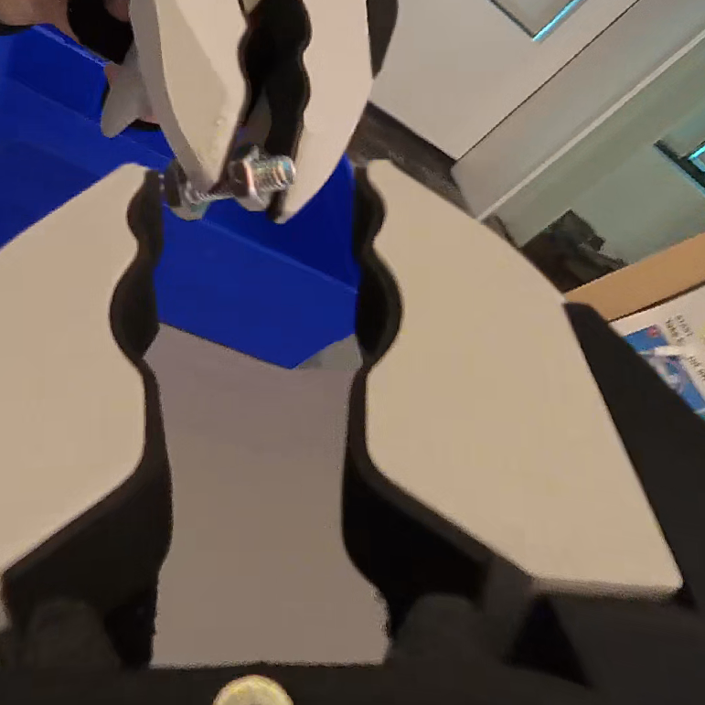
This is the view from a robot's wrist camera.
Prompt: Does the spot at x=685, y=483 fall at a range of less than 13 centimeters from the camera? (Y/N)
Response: Y

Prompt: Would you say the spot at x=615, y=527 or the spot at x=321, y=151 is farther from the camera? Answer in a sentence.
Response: Of the two, the spot at x=615, y=527 and the spot at x=321, y=151, the farther is the spot at x=321, y=151.

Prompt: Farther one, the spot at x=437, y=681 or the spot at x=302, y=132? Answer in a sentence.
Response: Checking the spot at x=437, y=681 against the spot at x=302, y=132, the farther from the camera turns out to be the spot at x=302, y=132.

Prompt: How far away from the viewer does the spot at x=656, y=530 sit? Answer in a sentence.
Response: The spot at x=656, y=530 has a depth from the camera of 7.5 centimeters.

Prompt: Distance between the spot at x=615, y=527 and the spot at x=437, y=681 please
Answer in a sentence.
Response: The segment joining the spot at x=615, y=527 and the spot at x=437, y=681 has a length of 2.5 centimeters.

